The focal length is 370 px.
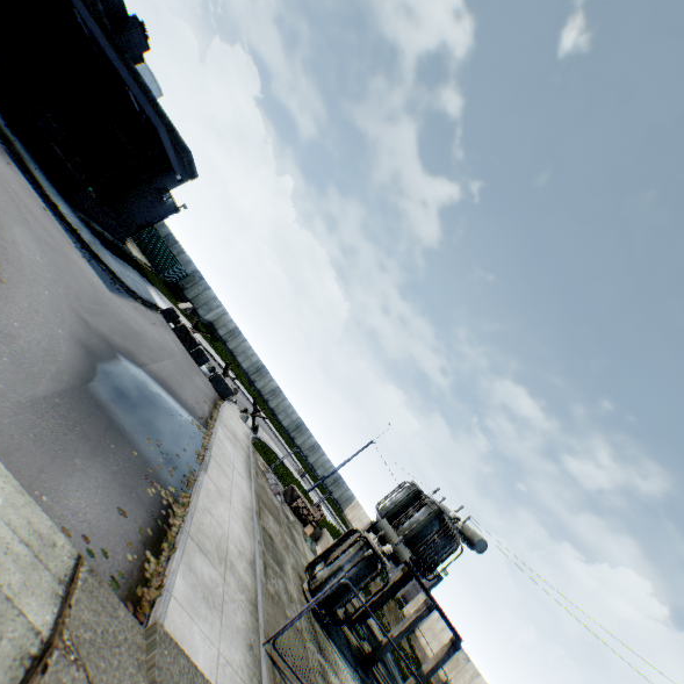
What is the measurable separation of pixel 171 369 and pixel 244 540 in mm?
9126

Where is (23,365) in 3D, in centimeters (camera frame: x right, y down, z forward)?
(-586, 43, 680)

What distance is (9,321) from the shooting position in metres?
7.31

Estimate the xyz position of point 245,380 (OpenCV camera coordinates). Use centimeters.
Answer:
(-1342, 532, 5133)

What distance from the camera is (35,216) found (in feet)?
42.7

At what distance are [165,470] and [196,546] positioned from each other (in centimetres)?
234

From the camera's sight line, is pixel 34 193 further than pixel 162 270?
No

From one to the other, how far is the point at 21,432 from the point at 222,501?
269 inches

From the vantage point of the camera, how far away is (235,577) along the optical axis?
8.78 metres

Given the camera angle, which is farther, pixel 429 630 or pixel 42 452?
pixel 429 630

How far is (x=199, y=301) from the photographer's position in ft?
141

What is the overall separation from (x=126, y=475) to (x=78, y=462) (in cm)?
135

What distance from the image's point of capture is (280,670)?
794cm

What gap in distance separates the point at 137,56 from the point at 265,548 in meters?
30.9

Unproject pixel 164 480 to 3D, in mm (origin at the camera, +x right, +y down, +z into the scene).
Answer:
(-4388, 3403, 9129)

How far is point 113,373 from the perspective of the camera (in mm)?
10463

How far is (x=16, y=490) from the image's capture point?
476 centimetres

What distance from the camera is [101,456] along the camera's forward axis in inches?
285

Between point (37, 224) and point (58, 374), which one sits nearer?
point (58, 374)

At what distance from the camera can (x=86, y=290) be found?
1299 centimetres

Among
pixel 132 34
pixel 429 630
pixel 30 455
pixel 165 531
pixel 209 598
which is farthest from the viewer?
pixel 429 630

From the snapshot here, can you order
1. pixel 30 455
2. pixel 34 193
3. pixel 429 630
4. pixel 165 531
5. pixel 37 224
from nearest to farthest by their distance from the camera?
1. pixel 30 455
2. pixel 165 531
3. pixel 37 224
4. pixel 34 193
5. pixel 429 630

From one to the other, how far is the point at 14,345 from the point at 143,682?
6.06 meters
